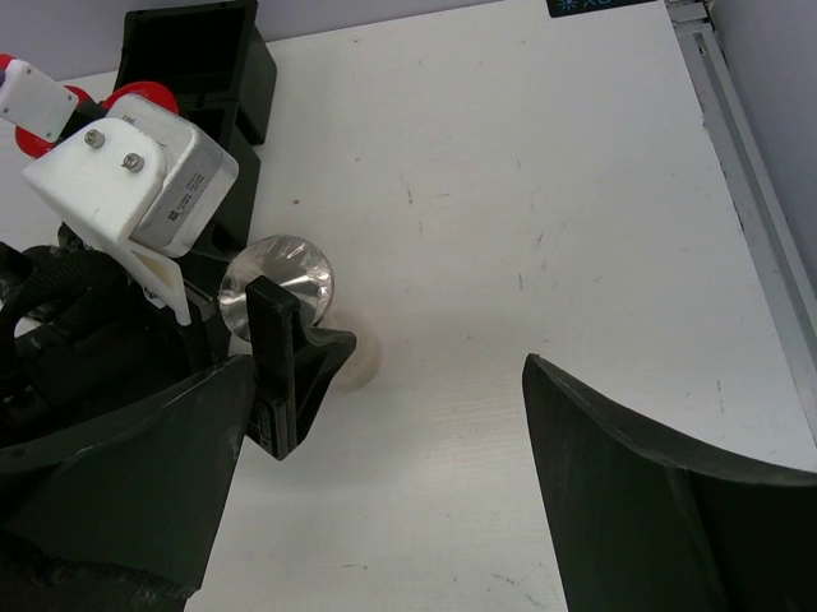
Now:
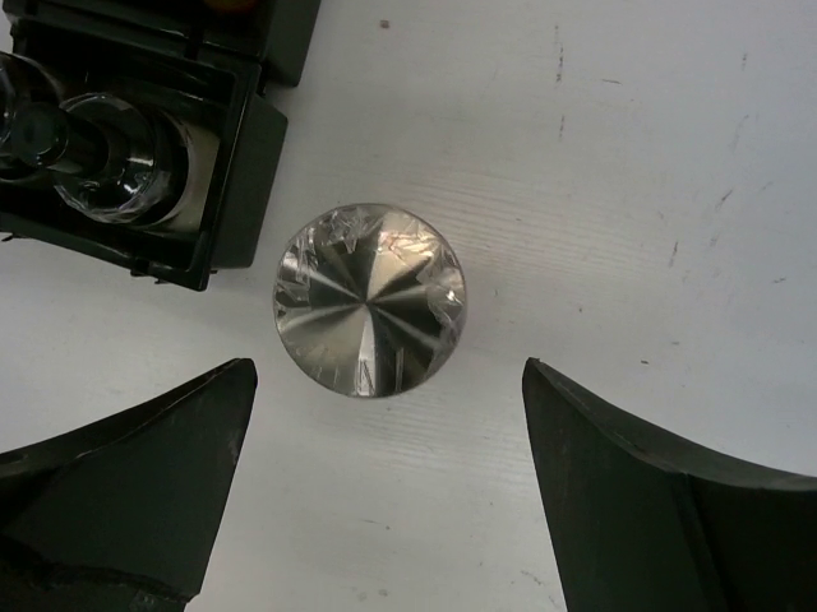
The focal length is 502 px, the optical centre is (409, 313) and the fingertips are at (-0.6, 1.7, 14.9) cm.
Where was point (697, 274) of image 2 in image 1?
[541, 290]
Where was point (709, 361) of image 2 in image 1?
[575, 346]
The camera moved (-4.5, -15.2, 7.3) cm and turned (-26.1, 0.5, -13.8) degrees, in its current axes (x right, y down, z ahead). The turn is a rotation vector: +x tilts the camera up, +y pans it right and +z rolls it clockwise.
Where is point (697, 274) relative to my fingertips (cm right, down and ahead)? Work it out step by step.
In image 1: (541, 290)
Lens distortion: small
With the camera's turn undone = (541, 290) rotated by (26.1, -0.5, 13.8) degrees = (584, 79)
Disparity in y = 79 - 274 = -195 px
Pixels from centre = 79 - 313 = -234 px
Depth = (focal length * move down - pixels from centre * move ahead) / disparity = (502 * (-15.2) - (-234) * 7.3) / (-195) = (-7630.4 - (-1708.2)) / (-195) = -5922.2 / (-195) = 30.4 cm
Right of the camera ≈ 17.7 cm
Down from the camera ≈ -2.4 cm
Offset = (right, down, depth) - fingertips = (17.7, -2.4, 30.4) - (-0.6, 1.7, 14.9) = (18.3, -4.1, 15.5) cm
Between the fingers? no
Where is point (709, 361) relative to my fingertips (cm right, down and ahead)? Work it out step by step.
In image 1: (575, 346)
Lens distortion: small
With the camera's turn undone = (575, 346) rotated by (26.1, -0.5, 13.8) degrees = (595, 152)
Disparity in y = 152 - 361 = -209 px
Pixels from centre = 152 - 313 = -161 px
Depth = (focal length * move down - pixels from centre * move ahead) / disparity = (502 * (-15.2) - (-161) * 7.3) / (-209) = (-7630.4 - (-1175.3)) / (-209) = -6455.1 / (-209) = 30.9 cm
Right of the camera ≈ 18.7 cm
Down from the camera ≈ 3.0 cm
Offset = (right, down, depth) - fingertips = (18.7, 3.0, 30.9) - (-0.6, 1.7, 14.9) = (19.3, 1.3, 16.0) cm
Between the fingers? no
